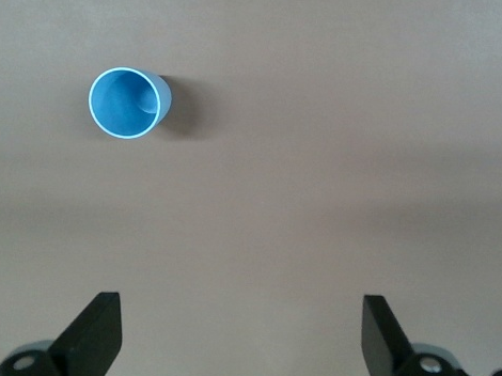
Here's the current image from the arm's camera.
In the left-right direction, how far is the cup from the fingers? Report lengths in inches.
left: 6.7 inches
Looking at this photo, what's the depth of the cup? Report lengths in inches.
20.9 inches
In the camera's picture, would you move the gripper up or down to point at the cup?
up
